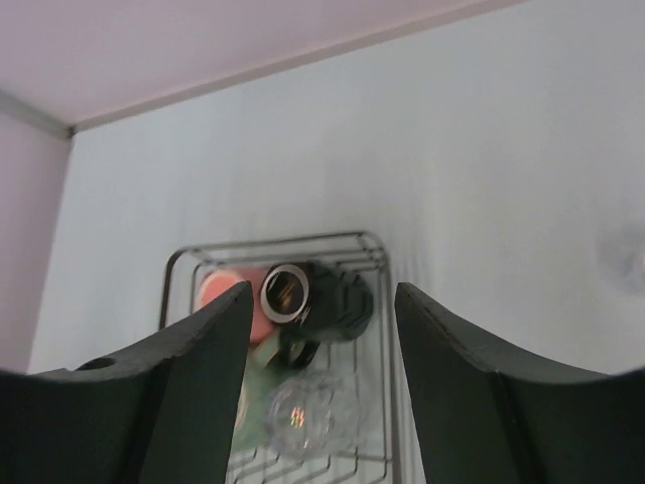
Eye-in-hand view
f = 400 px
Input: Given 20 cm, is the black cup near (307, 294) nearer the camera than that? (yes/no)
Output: no
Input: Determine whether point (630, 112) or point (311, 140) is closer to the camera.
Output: point (630, 112)
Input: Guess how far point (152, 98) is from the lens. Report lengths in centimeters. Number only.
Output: 69.8
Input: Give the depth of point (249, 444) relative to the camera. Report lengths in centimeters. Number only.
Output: 36.6
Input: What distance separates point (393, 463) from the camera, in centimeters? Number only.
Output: 38.9
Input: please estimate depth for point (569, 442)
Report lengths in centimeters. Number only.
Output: 4.7
